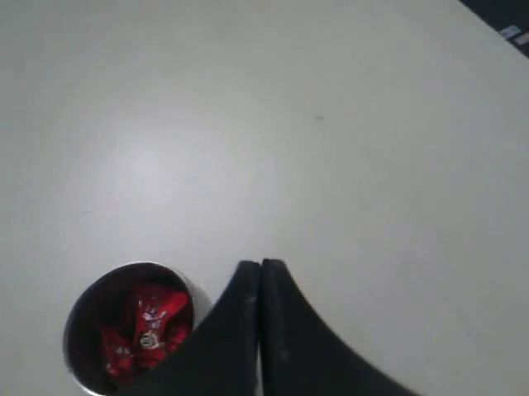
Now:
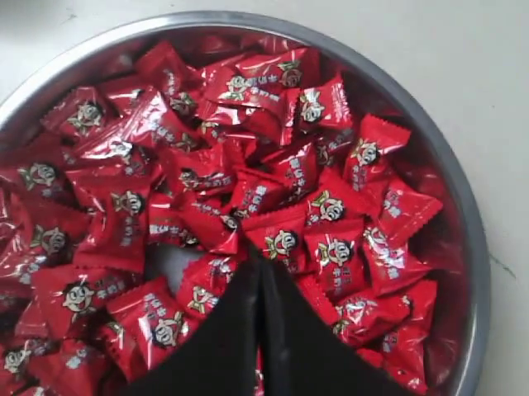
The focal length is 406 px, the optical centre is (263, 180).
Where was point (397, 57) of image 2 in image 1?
out of view
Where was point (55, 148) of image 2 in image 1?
out of view
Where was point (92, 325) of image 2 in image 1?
out of view
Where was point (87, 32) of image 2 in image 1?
out of view
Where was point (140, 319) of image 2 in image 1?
out of view
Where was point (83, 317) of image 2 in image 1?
out of view
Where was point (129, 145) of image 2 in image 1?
out of view
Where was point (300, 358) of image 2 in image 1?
on the gripper
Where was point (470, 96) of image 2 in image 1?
out of view
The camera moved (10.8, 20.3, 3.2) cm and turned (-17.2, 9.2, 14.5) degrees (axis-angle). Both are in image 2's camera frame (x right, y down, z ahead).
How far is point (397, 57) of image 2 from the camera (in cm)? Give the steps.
Same point in image 1: out of view, so can't triangulate
Depth by eye ≈ 22.8 cm
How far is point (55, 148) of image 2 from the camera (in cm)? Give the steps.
Same point in image 1: out of view, so can't triangulate
Depth by eye ≈ 19.4 cm
